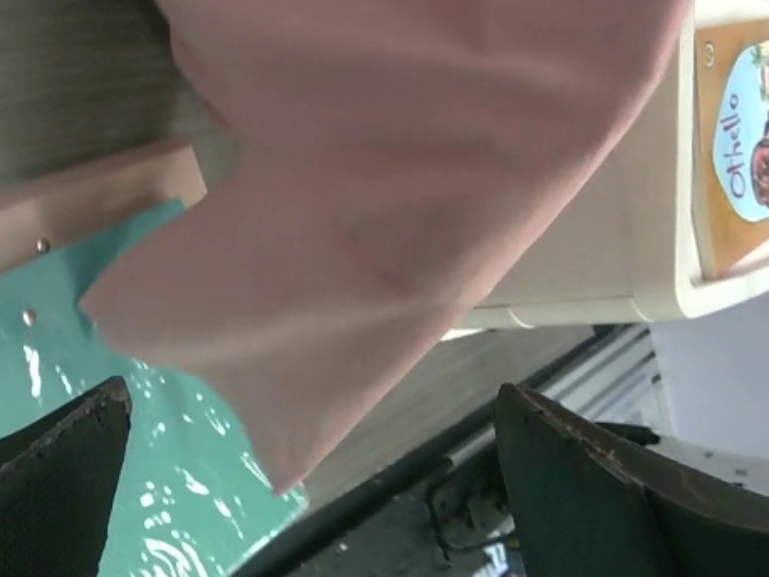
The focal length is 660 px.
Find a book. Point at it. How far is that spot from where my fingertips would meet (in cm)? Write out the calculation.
Where the fingertips would meet: pixel (319, 393), depth ≈ 14.9 cm
Book: pixel (759, 178), depth ≈ 39.0 cm
Forward = object depth - fingertip depth = 39.0 - 14.9 = 24.1 cm
Right of the fingertips ≈ 25.8 cm
Down from the fingertips ≈ -9.8 cm
Distance = sqrt(forward^2 + right^2 + down^2) = sqrt(24.1^2 + 25.8^2 + (-9.8)^2) = 36.6 cm
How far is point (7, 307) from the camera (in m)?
0.34
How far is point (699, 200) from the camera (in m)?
0.34
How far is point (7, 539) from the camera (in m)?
0.09
